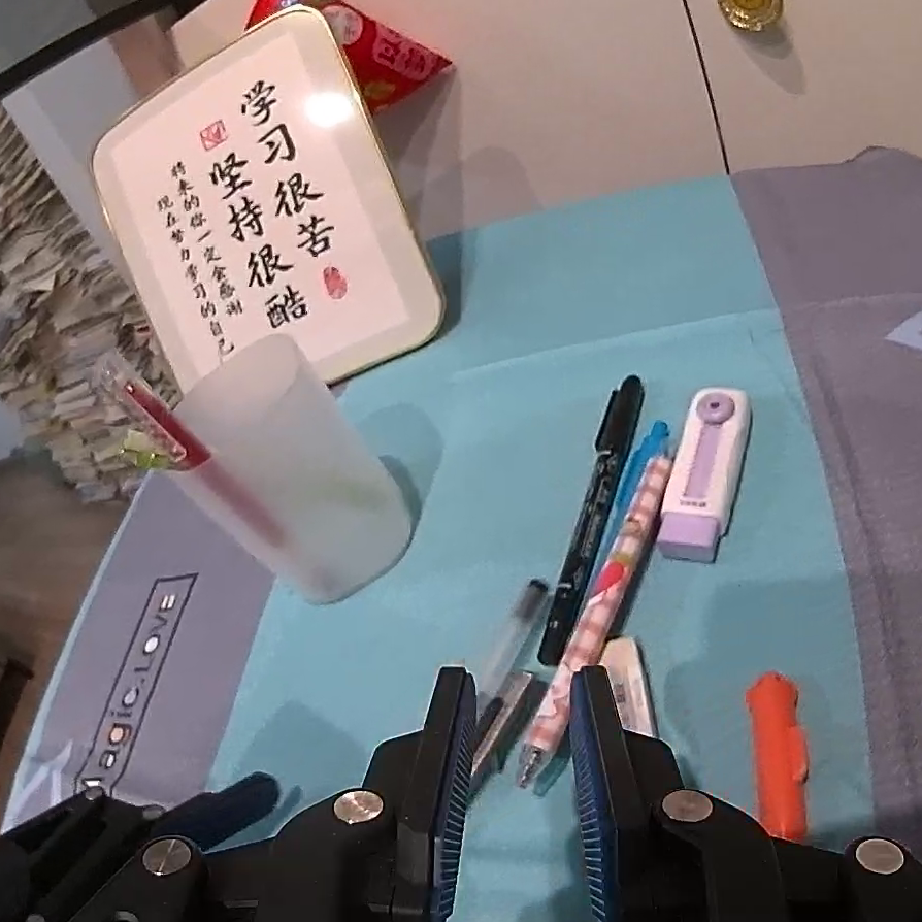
Can you tell me if the glossy framed sign @ x=269, y=220 is right or left of the patterned pen @ x=599, y=612 in this shot?
Answer: left
How do I get the red pen @ x=159, y=414 to the location of the patterned pen @ x=599, y=612? Answer in camera directions: left/right, up/down, forward/back. Report lengths in centimeters.
Answer: 14.6 to the right, 6.5 down and 2.3 forward
In comparison with the red pen @ x=159, y=414, is the lilac eraser case @ x=702, y=478 positioned left or right in the photo?
Answer: right
Compared with the red pen @ x=159, y=414, is the orange marker @ x=780, y=746 further right or left in the photo?
Answer: right
Toward the red pen @ x=159, y=414: does the glossy framed sign @ x=269, y=220 go closer to the camera or farther from the camera?
Answer: closer
Looking at the glossy framed sign @ x=269, y=220, would the frosted cup @ x=305, y=488 have to come closer to the camera or go farther from it to end up there?
Answer: farther
the move from the frosted cup @ x=305, y=488 to the orange marker @ x=780, y=746 in camera left/right, up/down, forward/back? Report lengths in centimeters.
Answer: 15.5 to the right, 7.7 down and 6.5 back
